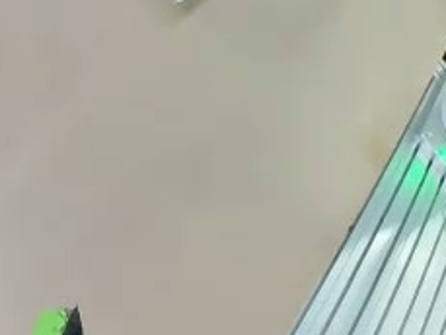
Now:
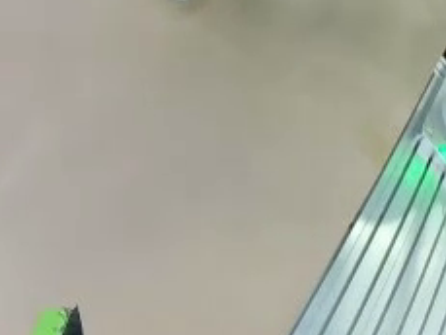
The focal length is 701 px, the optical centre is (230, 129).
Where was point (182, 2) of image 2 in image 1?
[179, 3]
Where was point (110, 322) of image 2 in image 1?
[110, 323]
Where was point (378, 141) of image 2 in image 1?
[377, 143]
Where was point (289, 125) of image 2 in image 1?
[288, 127]
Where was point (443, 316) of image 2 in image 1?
[442, 319]
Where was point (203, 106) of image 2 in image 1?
[202, 108]
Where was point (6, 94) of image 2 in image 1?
[5, 96]
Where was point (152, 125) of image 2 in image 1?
[151, 127]
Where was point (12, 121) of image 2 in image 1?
[11, 123]
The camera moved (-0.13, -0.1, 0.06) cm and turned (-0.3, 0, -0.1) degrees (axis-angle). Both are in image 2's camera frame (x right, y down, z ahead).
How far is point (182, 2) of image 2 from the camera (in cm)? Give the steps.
Match in image 1: (179, 3)
Lens distortion: small
Without the rotation = (179, 3) rotated by (0.3, 0, 0.1) degrees = (179, -1)
Disparity in x = 179 - 182 = -3 px, too small to triangulate
Estimated depth ≈ 55.0 cm
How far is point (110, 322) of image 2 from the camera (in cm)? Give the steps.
Match in image 1: (110, 323)
Lens distortion: too large to triangulate
Estimated depth ≈ 38.5 cm
